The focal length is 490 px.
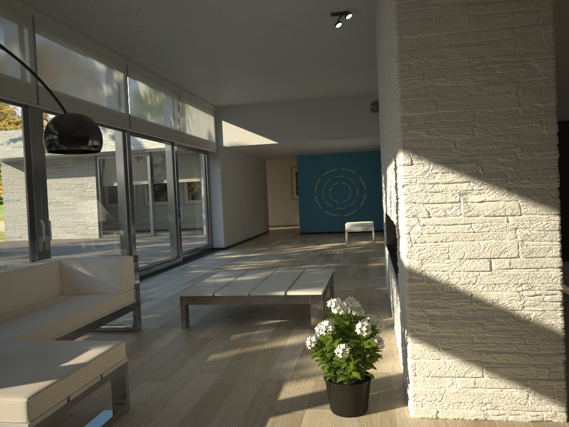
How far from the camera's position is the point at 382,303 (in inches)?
189

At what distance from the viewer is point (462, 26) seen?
89.6 inches

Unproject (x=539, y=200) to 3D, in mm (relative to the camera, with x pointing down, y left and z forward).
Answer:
(-28, -1162, 2248)

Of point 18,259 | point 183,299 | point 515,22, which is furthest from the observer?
point 18,259

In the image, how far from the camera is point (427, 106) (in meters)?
2.31

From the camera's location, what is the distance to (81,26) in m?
5.41

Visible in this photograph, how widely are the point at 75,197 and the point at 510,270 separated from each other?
4.69 meters

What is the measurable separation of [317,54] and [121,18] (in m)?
2.74

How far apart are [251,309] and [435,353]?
269cm

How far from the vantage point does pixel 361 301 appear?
196 inches

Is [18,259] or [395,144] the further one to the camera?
[18,259]

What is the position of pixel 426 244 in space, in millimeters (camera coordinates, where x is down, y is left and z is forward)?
(176, -673, 2337)

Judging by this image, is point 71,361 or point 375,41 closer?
point 71,361

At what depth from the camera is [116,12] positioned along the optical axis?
16.6 feet

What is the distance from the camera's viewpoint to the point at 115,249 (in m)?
6.31

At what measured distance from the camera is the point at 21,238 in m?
4.64

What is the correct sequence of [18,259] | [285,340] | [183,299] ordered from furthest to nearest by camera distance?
[18,259] > [183,299] > [285,340]

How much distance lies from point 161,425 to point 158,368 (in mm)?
867

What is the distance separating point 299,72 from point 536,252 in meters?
6.11

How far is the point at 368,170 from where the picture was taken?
43.8 feet

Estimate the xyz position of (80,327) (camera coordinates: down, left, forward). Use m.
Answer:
(0.83, 1.40, 3.39)

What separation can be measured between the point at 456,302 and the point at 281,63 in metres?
5.63

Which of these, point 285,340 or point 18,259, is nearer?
point 285,340
